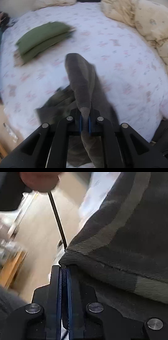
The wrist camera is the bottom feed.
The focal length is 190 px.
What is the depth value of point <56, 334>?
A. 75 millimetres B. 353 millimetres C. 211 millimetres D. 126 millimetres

A.

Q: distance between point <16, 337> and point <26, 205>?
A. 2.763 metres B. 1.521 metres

A.

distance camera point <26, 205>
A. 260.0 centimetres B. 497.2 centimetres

A.

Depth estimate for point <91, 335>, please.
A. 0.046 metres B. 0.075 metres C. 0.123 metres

B.

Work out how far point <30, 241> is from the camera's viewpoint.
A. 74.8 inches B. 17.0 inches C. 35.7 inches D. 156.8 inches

A.

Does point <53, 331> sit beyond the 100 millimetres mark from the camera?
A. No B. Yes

A.

